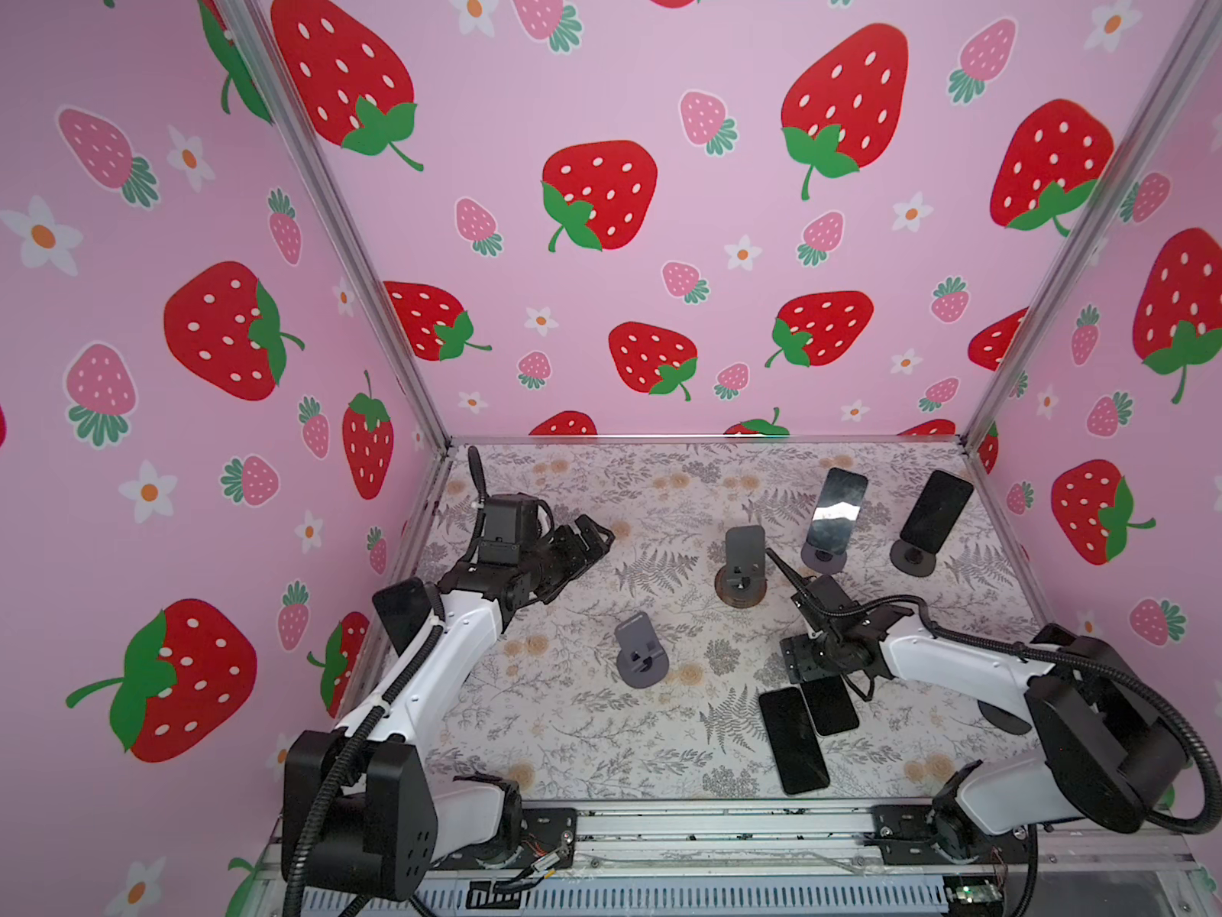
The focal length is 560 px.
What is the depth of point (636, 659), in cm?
86.0
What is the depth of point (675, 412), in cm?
121.2
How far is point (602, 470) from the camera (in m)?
1.18
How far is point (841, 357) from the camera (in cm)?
111.5
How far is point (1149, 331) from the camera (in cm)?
80.1
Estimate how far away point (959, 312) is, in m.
1.04
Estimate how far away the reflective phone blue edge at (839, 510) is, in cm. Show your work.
True span ≈ 14.4 cm
Edge pixels: (828, 549), (850, 470)
Apparent span = √((850 - 828)² + (549 - 470)²) = 82 px
Depth = focal length · true span / apparent span = 560 · 14.4 / 82 = 98.3 cm
